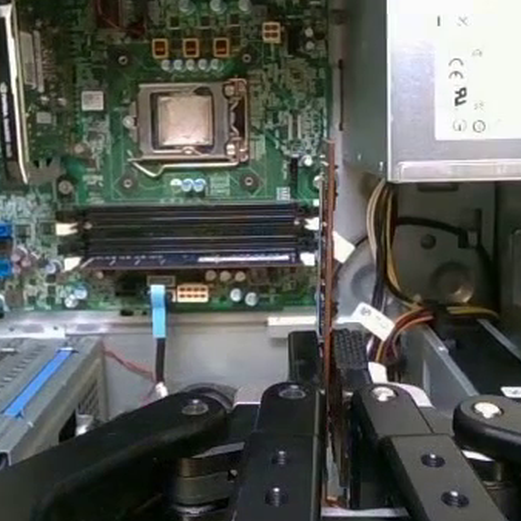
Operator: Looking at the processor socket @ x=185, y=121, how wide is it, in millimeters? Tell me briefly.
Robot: Edge to edge, the processor socket @ x=185, y=121 spans 46mm.
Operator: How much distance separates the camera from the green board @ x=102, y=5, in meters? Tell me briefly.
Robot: The distance from the camera to the green board @ x=102, y=5 is 0.37m.
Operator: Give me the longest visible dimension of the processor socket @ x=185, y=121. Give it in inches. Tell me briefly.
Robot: Measured along its longest side, the processor socket @ x=185, y=121 is about 3in.
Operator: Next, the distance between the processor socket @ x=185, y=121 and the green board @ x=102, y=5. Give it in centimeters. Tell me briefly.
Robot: The Euclidean distance from the processor socket @ x=185, y=121 to the green board @ x=102, y=5 measures 9cm.
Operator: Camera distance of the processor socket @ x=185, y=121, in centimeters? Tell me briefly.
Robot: Seen from the camera, the processor socket @ x=185, y=121 lies at a depth of 37cm.
